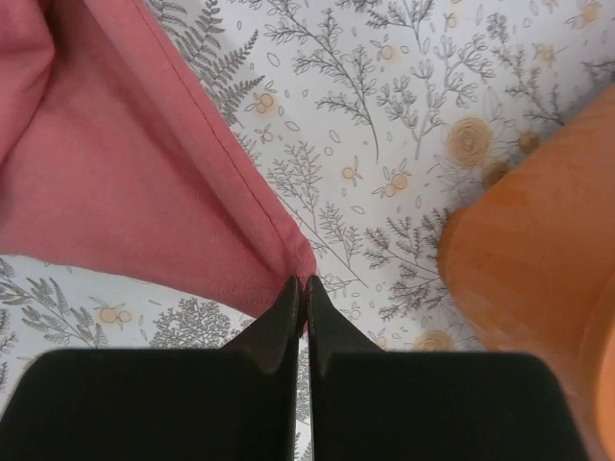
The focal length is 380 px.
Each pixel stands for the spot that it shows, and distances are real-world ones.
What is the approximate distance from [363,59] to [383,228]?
12.6cm

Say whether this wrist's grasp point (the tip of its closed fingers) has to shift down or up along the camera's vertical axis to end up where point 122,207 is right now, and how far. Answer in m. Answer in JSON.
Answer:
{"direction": "up", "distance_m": 0.035}

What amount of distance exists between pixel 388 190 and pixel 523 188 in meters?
0.092

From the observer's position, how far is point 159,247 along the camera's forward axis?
22.1 cm

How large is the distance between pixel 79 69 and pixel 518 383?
24.0 cm

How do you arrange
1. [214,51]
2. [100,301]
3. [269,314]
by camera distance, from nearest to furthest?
1. [269,314]
2. [214,51]
3. [100,301]

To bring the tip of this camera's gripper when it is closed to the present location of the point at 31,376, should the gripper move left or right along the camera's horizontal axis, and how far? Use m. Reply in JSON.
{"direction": "left", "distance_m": 0.024}

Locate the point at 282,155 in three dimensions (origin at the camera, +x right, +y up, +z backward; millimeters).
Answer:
(-18, 57, -269)

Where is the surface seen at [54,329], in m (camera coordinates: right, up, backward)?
(-0.179, -0.067, -0.264)

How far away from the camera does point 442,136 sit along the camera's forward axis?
0.960 ft

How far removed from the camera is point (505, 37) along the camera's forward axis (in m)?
0.285

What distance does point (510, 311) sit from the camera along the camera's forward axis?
0.703 ft

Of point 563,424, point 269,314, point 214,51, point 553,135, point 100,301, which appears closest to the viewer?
point 563,424

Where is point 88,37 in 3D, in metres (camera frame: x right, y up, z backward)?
(-0.112, 0.101, -0.191)

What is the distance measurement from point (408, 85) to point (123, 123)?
19.6 centimetres

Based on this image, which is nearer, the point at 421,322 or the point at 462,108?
the point at 462,108

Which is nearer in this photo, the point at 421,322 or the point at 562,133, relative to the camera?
the point at 562,133

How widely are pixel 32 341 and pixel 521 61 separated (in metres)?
0.419

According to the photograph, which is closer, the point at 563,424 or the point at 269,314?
the point at 563,424

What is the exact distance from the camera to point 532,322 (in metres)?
0.196

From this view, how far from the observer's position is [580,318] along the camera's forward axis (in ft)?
0.545

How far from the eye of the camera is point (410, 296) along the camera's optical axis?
32.0cm

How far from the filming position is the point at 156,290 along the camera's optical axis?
272 mm

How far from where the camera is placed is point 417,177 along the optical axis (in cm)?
29.6

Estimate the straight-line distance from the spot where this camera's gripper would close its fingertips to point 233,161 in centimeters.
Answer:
5.7

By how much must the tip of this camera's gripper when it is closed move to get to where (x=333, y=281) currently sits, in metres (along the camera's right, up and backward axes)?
(0.022, -0.018, -0.152)

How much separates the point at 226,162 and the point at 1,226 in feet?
0.521
